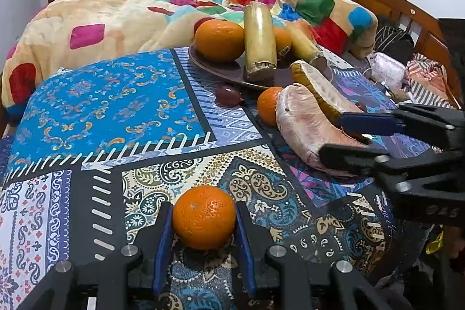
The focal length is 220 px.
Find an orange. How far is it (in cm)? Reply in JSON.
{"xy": [204, 213], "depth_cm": 10.0}
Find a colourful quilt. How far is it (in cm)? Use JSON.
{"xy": [77, 31], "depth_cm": 43.8}
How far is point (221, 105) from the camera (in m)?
0.22
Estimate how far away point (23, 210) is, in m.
0.12
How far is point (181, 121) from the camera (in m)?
0.20
